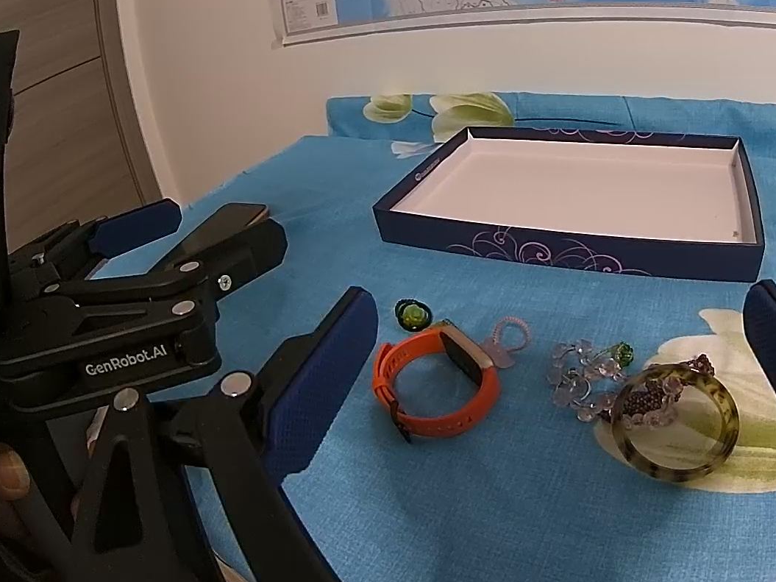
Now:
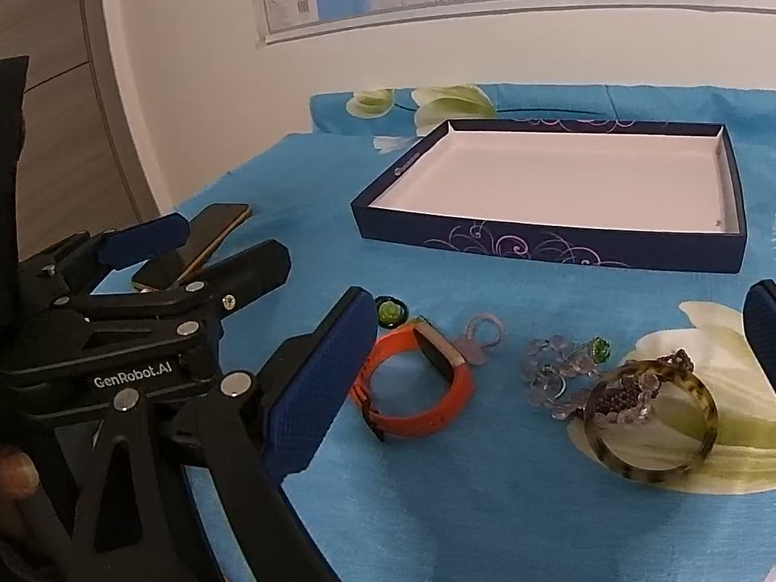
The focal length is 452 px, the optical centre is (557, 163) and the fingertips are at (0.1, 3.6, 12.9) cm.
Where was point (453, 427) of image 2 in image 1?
[480, 428]
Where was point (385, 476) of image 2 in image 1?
[410, 476]
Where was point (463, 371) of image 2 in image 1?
[491, 374]
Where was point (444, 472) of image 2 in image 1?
[469, 472]
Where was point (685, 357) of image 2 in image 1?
[706, 362]
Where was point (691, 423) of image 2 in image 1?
[713, 425]
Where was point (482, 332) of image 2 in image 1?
[507, 336]
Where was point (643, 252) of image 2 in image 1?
[664, 260]
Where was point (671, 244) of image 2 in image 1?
[690, 253]
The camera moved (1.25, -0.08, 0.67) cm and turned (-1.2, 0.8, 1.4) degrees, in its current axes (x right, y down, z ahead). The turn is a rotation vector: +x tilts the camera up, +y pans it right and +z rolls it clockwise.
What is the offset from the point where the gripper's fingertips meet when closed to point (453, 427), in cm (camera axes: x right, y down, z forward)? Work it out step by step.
Same point in image 1: (480, 428)
Lens distortion: too large to triangulate
Depth by eye ≈ 18.9 cm
Right of the camera ≈ -5.1 cm
Down from the camera ≈ 12.9 cm
From the fingertips = (right, down, depth) - fingertips = (-5.1, 12.9, 18.9) - (0.1, 3.6, 12.9) = (-5.2, 9.3, 6.0) cm
Between the fingers? no
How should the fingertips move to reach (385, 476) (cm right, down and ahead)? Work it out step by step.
Same point in image 1: (410, 476)
Lens distortion: too large to triangulate
Depth by eye ≈ 16.0 cm
Right of the camera ≈ -7.9 cm
Down from the camera ≈ 14.4 cm
From the fingertips = (right, down, depth) - fingertips = (-7.9, 14.4, 16.0) - (0.1, 3.6, 12.9) = (-8.0, 10.8, 3.1) cm
Between the fingers? no
